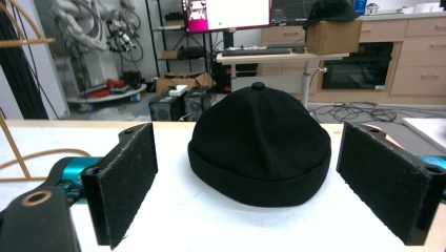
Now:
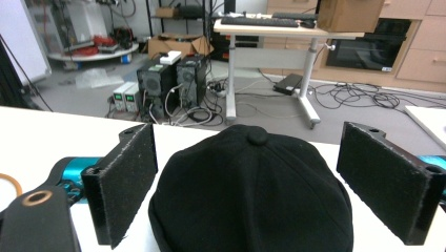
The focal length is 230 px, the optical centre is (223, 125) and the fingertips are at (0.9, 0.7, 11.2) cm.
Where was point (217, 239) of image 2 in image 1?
[237, 149]
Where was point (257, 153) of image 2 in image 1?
[258, 93]
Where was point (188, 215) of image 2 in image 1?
[216, 142]
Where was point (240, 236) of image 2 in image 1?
[252, 142]
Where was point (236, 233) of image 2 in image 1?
[249, 141]
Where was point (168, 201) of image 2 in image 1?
[201, 139]
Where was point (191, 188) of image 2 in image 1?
[217, 126]
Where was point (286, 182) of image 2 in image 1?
[279, 108]
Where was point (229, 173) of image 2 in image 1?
[242, 106]
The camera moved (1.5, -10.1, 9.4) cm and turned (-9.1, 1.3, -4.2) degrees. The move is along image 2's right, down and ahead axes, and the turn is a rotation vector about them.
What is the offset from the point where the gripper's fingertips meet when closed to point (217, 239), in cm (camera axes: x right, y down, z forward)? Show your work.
Match in image 1: (237, 149)
Lens distortion: small
Corrected for the turn = (237, 149) rotated by (9.1, -1.3, 4.2) degrees = (231, 113)
Parallax in y = 113 - 239 = -126 px
Pixels from centre = 113 - 125 = -12 px
Depth = (focal length × move down - pixels from centre × move ahead) / parallax = (230 × (-10.1) - (-12) × 9.4) / (-126) = (-2323 - (-112.8)) / (-126) = -2210.2 / (-126) = 17.5 cm
Right of the camera = (x - centre x) × depth / focal length = (217 - 223) × 17.5 / 230 = -0.5 cm
Down from the camera = (y - centre y) × depth / focal length = (239 - 125) × 17.5 / 230 = 8.7 cm
From the fingertips = (right, down, depth) - fingertips = (-0.5, 8.7, 17.5) - (0.9, 0.7, 11.2) = (-1.4, 8.0, 6.3) cm
If I closed now, would that point be between the fingertips? no
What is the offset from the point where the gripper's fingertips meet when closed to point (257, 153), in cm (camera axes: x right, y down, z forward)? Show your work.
Match in image 1: (258, 93)
Lens distortion: small
Corrected for the turn = (258, 93) rotated by (9.1, -1.3, 4.2) degrees = (257, 57)
Parallax in y = 57 - 153 = -96 px
Pixels from centre = 57 - 125 = -68 px
Depth = (focal length × move down - pixels from centre × move ahead) / parallax = (230 × (-10.1) - (-68) × 9.4) / (-96) = (-2323 - (-639.2)) / (-96) = -1683.8 / (-96) = 17.5 cm
Right of the camera = (x - centre x) × depth / focal length = (257 - 223) × 17.5 / 230 = 2.6 cm
Down from the camera = (y - centre y) × depth / focal length = (153 - 125) × 17.5 / 230 = 2.1 cm
From the fingertips = (right, down, depth) - fingertips = (2.6, 2.1, 17.5) - (0.9, 0.7, 11.2) = (1.7, 1.4, 6.3) cm
If I closed now, would that point be between the fingertips? no
